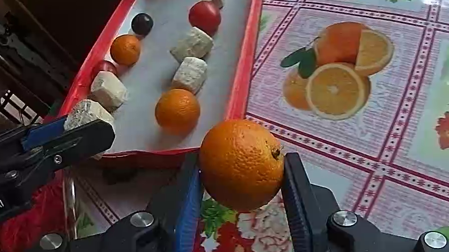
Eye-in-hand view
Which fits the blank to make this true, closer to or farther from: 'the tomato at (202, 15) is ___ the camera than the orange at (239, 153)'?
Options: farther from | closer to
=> farther from
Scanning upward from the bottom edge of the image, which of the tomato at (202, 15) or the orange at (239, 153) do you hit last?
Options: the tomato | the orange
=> the tomato
